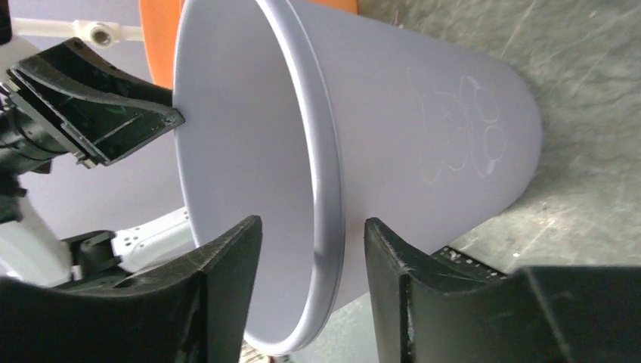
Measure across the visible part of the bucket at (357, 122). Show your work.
Real span ≈ 33.0 cm
Edges: (181, 177), (531, 177)
Apparent span = 531 - 181 = 350 px
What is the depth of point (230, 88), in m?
0.29
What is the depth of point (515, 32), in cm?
30.8
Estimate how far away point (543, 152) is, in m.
0.30
